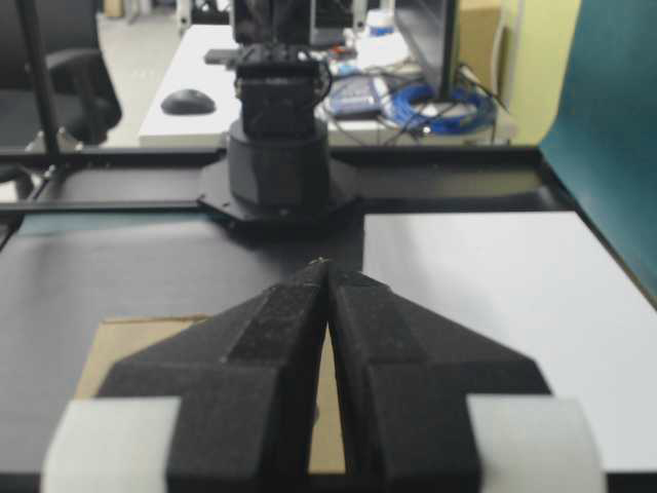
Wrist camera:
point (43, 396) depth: 55.9 centimeters
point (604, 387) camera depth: 55.0 centimeters
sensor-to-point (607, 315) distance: 63.6 centimeters
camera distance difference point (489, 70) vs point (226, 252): 214.9 centimeters
